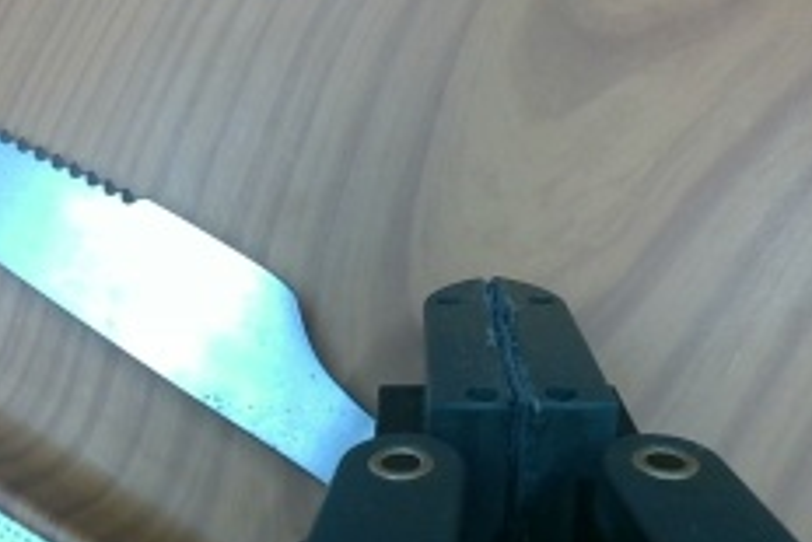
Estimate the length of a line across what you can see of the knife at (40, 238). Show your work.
Physical size ≈ 1.8 cm
Edge pixels: (16, 275), (84, 173)
Apparent size = √((84 - 16)² + (275 - 173)²) = 123 px
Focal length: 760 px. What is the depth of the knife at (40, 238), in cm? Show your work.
Depth = focal length · physical size / apparent size = 760 · 1.8 / 123 = 11.1 cm
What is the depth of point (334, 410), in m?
0.111
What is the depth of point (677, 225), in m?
0.114
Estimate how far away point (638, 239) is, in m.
0.113
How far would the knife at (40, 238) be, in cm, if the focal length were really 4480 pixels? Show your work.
Depth = focal length · physical size / apparent size = 4480 · 1.8 / 123 = 65.6 cm
